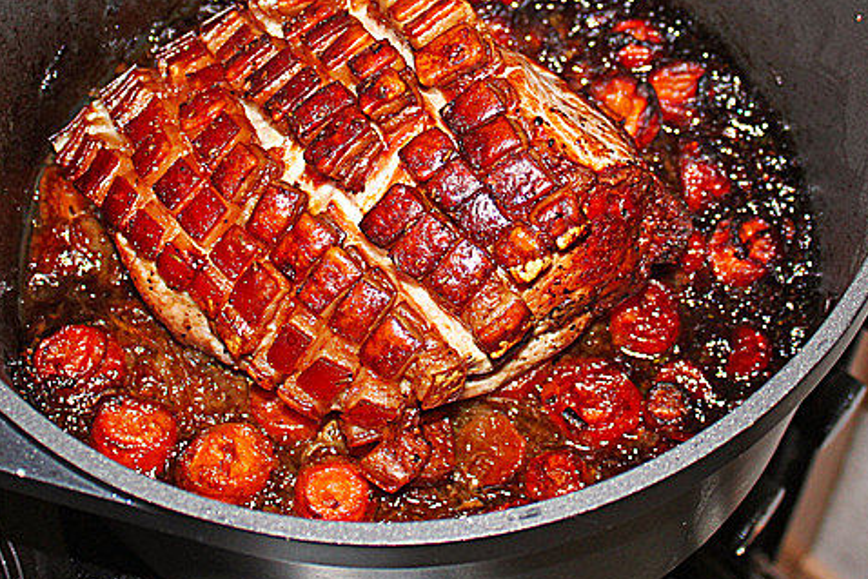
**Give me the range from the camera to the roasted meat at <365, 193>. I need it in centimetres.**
65.0 centimeters.

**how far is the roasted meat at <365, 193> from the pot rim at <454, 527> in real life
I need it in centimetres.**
13.5 centimeters.

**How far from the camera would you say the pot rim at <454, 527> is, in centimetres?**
54.0 centimeters.

